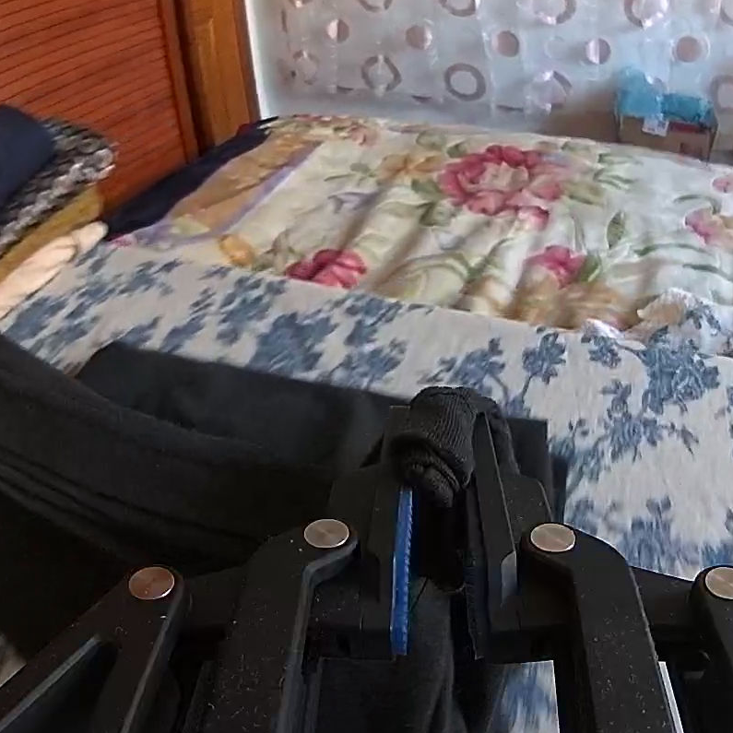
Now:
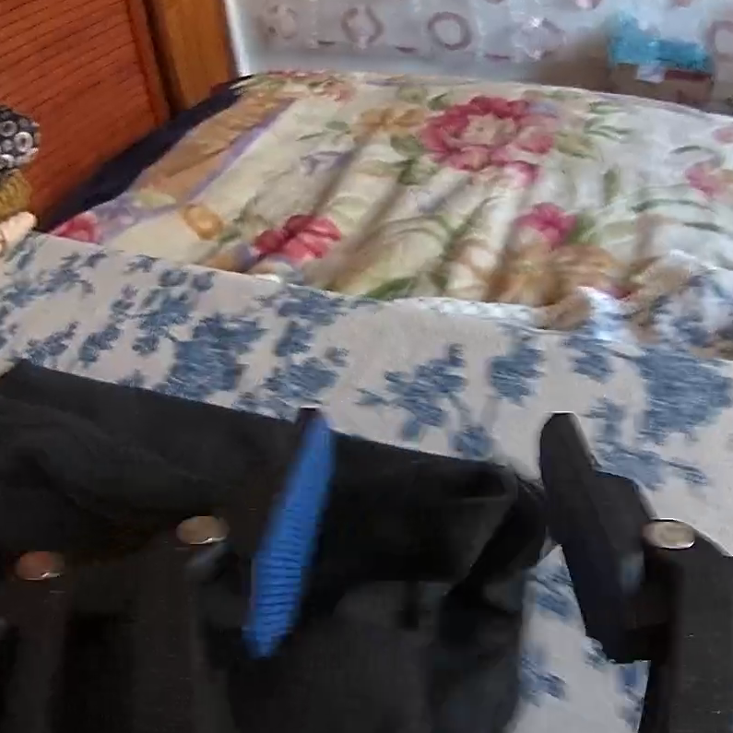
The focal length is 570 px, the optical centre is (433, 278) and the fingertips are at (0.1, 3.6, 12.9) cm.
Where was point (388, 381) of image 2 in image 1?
[442, 364]
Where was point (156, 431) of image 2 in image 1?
[247, 397]
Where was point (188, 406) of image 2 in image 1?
[278, 378]
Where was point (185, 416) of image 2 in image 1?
[276, 384]
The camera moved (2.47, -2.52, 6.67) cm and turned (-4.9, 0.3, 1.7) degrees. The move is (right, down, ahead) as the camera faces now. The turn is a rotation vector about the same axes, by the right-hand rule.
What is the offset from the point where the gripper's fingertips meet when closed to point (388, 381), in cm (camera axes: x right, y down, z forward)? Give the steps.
In image 1: (442, 364)
Lens distortion: small
Without the rotation = (442, 364) rotated by (4.9, -0.3, -1.7) degrees = (441, 314)
Shift in y = 314 - 381 = -67 px
Pixels from centre = 314 - 278 = 36 px
Depth = (focal length * move down - pixels from centre * move ahead) / shift = (570 * (-2.52) - 36 * 6.67) / (-67) = (-1436.4 - 240.12) / (-67) = -1676.52 / (-67) = 25.0 cm
Right of the camera = (x - centre x) * depth / focal length = (388 - 433) * 25.0 / 570 = -2.0 cm
Down from the camera = (y - centre y) * depth / focal length = (381 - 278) * 25.0 / 570 = 4.5 cm
Offset = (right, down, depth) - fingertips = (-2.0, 4.5, 25.0) - (0.1, 3.6, 12.9) = (-2.1, 0.9, 12.1) cm
Between the fingers? no
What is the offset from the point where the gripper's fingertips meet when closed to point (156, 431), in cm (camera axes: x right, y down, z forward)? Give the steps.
In image 1: (247, 397)
Lens distortion: too large to triangulate
Depth by eye ≈ 21.0 cm
Right of the camera ≈ -11.5 cm
Down from the camera ≈ 6.3 cm
Offset = (right, down, depth) - fingertips = (-11.5, 6.3, 21.0) - (0.1, 3.6, 12.9) = (-11.6, 2.7, 8.1) cm
Between the fingers? no
